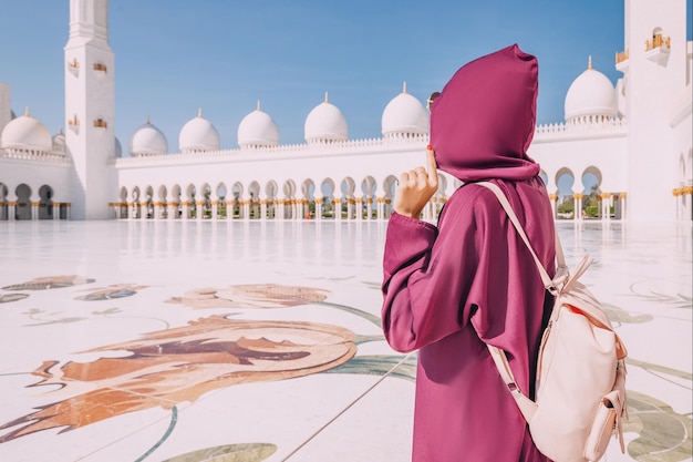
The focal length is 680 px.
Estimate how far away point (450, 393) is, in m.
1.582
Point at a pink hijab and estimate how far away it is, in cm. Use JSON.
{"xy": [487, 117], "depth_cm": 156.6}
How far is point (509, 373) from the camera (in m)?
1.513
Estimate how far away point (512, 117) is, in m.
1.574
